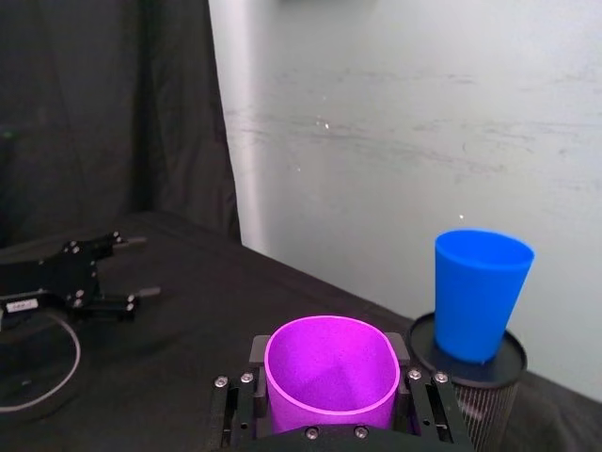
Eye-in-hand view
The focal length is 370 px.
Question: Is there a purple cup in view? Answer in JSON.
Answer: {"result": true}

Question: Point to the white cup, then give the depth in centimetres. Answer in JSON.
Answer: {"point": null, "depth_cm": null}

